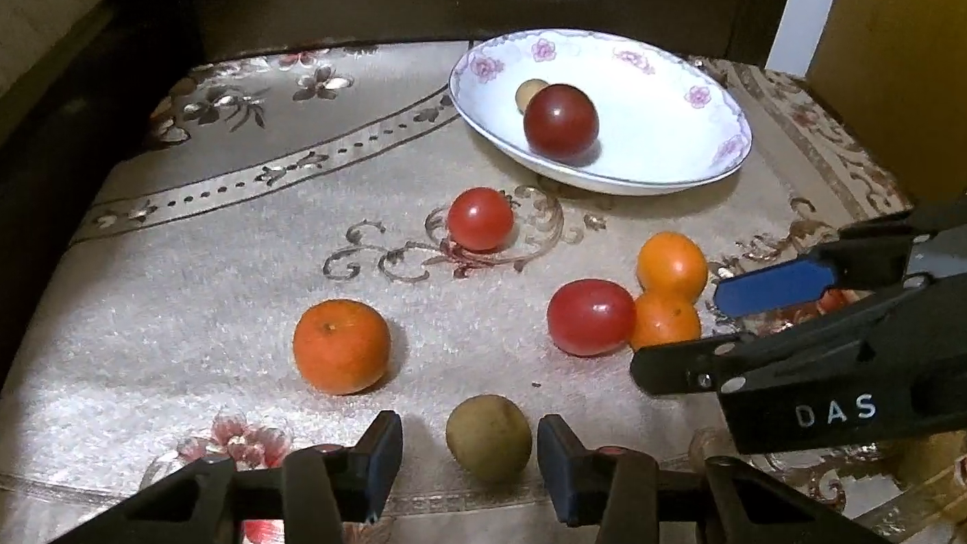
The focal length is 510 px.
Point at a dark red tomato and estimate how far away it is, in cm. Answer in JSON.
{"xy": [589, 317], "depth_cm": 18.1}
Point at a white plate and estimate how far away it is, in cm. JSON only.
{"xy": [673, 132], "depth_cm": 28.9}
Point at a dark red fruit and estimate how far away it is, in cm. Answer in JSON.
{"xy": [559, 119], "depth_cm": 23.8}
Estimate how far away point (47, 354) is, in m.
0.175
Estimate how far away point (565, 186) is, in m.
0.263
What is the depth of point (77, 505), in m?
0.137
